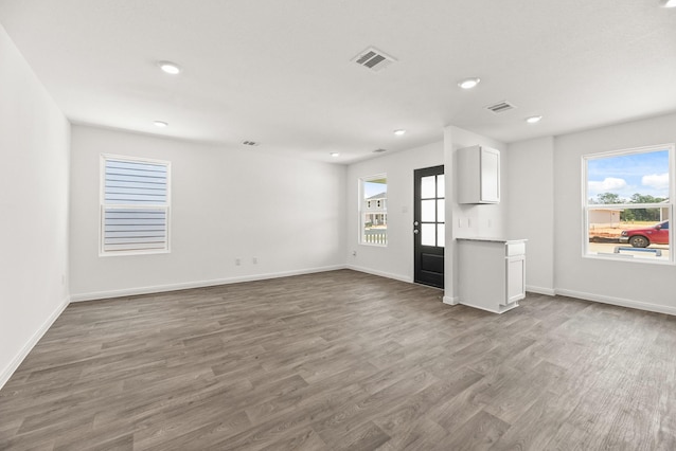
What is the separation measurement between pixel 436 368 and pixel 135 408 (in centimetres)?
215

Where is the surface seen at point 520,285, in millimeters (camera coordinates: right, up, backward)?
(2527, -828, -4010)

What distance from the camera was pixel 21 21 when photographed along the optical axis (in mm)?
2028

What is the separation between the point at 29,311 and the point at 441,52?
4.33 m

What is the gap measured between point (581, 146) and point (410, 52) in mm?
3734

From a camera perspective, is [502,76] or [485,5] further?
[502,76]

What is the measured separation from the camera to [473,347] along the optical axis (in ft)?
9.02

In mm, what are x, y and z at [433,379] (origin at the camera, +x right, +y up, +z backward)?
(728, -1172, -2206)

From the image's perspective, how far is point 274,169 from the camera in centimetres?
610

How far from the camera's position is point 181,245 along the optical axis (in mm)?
5043

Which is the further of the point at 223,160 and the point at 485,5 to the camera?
the point at 223,160

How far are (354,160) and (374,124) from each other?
2505 mm

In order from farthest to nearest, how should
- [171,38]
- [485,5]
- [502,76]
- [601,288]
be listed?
[601,288] → [502,76] → [171,38] → [485,5]

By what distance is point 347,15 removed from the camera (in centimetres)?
195

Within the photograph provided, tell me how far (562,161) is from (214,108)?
17.1 ft

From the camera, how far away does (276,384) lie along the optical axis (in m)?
2.13

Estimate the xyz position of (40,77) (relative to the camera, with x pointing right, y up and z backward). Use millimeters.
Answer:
(-2889, 1436, -2811)

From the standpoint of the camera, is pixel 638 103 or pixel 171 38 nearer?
pixel 171 38

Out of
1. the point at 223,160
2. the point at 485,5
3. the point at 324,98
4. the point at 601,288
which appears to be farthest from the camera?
the point at 223,160

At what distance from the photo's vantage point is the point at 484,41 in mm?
2215

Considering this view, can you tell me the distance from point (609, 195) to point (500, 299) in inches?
94.5

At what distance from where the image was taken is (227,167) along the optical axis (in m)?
5.50

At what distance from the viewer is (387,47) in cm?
230
